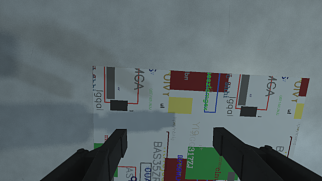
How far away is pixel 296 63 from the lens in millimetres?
189

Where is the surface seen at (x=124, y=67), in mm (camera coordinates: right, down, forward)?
(-49, -30, 183)

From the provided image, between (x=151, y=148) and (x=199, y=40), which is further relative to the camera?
(x=151, y=148)

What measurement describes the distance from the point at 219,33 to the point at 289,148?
0.201m

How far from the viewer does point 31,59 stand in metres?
0.178

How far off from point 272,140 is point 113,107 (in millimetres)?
236

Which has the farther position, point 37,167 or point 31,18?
point 37,167

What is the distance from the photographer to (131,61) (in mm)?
182

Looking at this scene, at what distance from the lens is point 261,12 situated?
177 mm

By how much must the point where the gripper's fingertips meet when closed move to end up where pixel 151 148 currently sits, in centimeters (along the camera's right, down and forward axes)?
(-2.4, 3.7, 6.1)

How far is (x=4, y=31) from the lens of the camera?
0.172 meters

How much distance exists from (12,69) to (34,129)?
0.085m

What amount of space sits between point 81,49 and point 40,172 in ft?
0.620

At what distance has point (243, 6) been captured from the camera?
6.92 inches

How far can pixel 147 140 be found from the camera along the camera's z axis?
19.9cm

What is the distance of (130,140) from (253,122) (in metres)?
0.178

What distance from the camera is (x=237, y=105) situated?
0.639 feet

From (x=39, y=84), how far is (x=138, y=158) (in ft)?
0.554

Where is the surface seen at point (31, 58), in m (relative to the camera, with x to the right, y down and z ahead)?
(-0.167, -0.041, 0.178)

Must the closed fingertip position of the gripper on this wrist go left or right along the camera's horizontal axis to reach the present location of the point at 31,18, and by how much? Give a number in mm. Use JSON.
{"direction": "left", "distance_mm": 169}

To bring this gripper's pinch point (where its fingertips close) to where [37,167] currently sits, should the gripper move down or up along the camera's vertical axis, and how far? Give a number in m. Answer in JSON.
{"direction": "down", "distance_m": 0.064}

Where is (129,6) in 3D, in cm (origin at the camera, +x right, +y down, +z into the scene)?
(-3.9, -10.4, 17.2)

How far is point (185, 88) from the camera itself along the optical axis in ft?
0.620

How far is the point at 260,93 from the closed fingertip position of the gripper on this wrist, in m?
0.146

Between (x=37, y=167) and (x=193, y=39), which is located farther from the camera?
(x=37, y=167)
